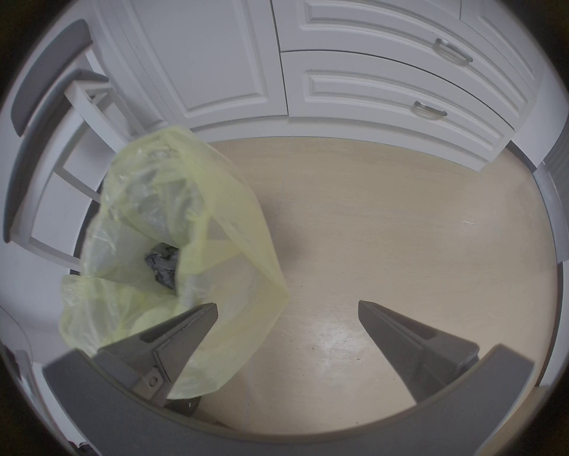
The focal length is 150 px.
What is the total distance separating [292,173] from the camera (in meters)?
0.414

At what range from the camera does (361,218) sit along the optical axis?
13.31 inches

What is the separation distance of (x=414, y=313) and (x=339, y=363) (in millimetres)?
189

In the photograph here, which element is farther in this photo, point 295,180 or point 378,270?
point 295,180

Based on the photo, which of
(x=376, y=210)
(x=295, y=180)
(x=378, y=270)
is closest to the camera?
(x=378, y=270)

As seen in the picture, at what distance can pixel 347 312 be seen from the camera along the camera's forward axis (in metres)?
0.268

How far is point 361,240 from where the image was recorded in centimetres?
31.9

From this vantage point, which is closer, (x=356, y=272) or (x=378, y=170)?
(x=356, y=272)

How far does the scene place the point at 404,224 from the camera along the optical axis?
316 millimetres

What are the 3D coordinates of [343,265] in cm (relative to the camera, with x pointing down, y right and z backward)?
(7.9, 12.5, -30.5)

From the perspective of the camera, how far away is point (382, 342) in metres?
0.063

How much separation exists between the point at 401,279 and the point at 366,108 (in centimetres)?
43.5

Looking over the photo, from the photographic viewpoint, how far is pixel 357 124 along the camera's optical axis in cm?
37.9

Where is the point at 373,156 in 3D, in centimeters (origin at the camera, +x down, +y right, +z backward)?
(-21.5, 27.1, -40.1)

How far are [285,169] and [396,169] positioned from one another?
32.9 cm

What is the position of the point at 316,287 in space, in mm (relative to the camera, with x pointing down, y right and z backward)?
(121, 66, -299)

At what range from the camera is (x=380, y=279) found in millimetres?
282

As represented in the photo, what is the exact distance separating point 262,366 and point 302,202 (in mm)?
377

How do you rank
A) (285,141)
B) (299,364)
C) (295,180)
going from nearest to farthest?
1. (299,364)
2. (295,180)
3. (285,141)

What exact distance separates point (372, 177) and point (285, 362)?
486 mm

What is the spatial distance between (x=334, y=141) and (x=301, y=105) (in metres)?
0.155

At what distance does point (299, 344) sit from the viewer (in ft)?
0.845

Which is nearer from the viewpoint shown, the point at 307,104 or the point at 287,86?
the point at 287,86
